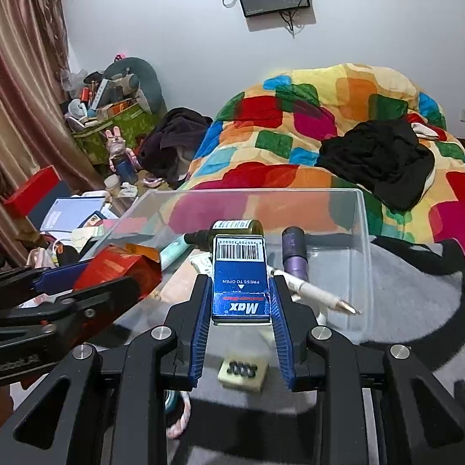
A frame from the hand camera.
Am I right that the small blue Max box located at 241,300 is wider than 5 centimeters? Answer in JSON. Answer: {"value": false}
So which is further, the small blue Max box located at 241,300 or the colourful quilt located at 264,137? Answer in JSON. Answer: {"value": "colourful quilt"}
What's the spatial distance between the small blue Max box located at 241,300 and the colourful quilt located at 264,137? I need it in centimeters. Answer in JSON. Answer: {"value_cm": 65.8}
